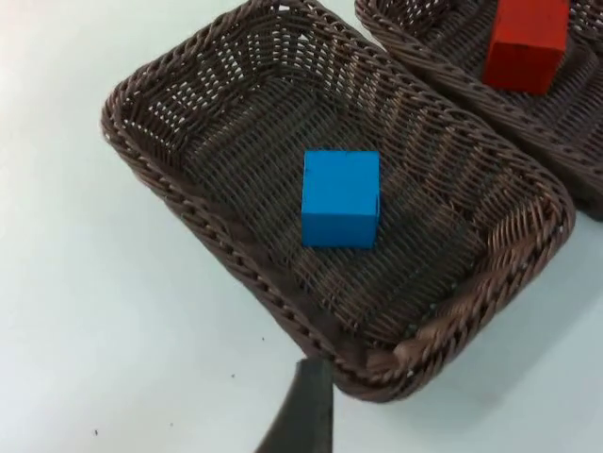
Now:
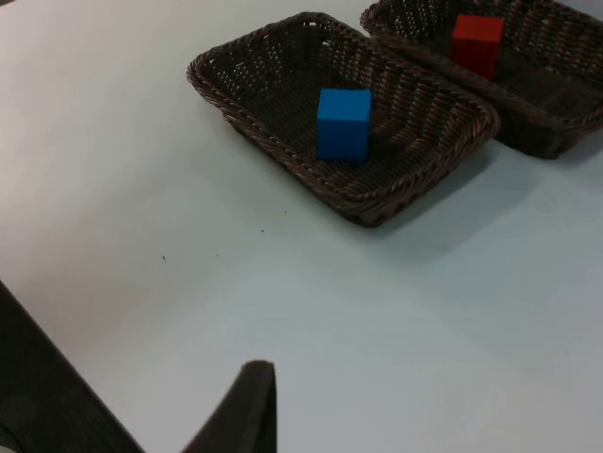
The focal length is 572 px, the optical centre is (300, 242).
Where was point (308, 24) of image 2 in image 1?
[278, 8]
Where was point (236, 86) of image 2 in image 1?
[180, 118]
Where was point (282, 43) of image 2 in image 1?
[240, 43]
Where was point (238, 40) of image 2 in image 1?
[175, 51]
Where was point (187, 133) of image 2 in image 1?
[114, 192]
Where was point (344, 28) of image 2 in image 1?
[332, 21]
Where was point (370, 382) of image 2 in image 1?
out of view
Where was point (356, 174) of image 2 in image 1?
[360, 274]
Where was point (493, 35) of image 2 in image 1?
[555, 38]
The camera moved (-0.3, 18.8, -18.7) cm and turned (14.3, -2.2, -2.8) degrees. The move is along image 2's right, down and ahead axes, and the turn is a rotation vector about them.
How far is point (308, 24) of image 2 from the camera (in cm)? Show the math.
Same point in image 1: (278, 8)
Lens distortion: small
With the camera's turn undone = (278, 8) rotated by (-14.3, 2.2, 2.8) degrees = (308, 162)
Shift in y = 162 - 24 = 138 px
Pixels from centre = 162 - 242 = -80 px
Depth = (focal length * move down - pixels from centre * move ahead) / shift = (572 * 18.8 - (-80) * (-18.7)) / 138 = (10753.6 - 1496) / 138 = 9257.6 / 138 = 67.1 cm
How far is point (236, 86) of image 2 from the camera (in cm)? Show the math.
Same point in image 1: (180, 118)
Lens distortion: small
With the camera's turn undone = (180, 118) rotated by (-14.3, 2.2, 2.8) degrees = (208, 258)
Shift in y = 258 - 86 = 172 px
Pixels from centre = 258 - 242 = 16 px
Depth = (focal length * move down - pixels from centre * move ahead) / shift = (572 * 18.8 - 16 * (-18.7)) / 172 = (10753.6 - (-299.2)) / 172 = 11052.8 / 172 = 64.3 cm
